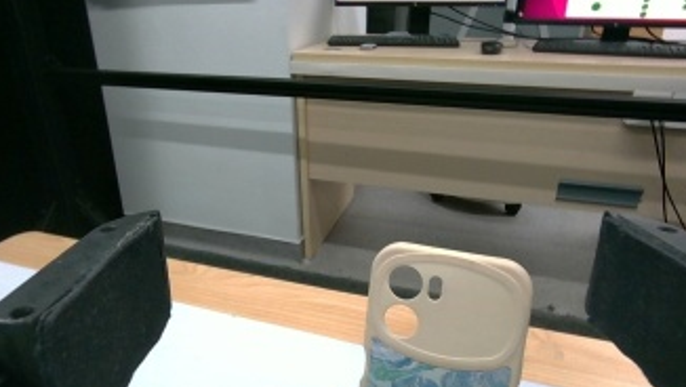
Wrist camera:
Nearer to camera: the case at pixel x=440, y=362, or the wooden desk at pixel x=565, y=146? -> case
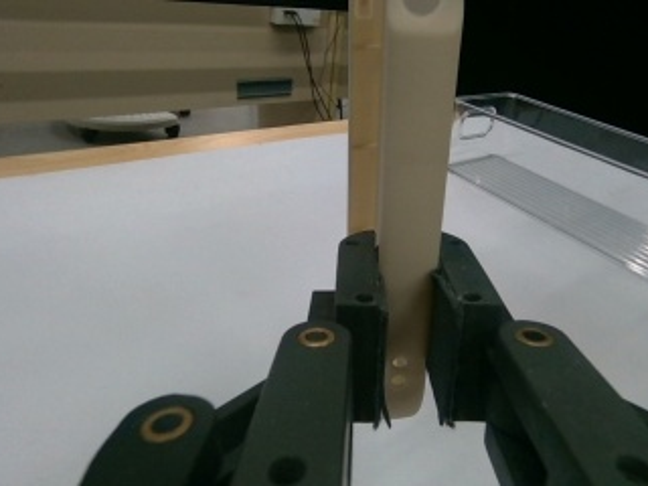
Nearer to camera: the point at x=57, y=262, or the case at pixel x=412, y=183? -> case at pixel x=412, y=183
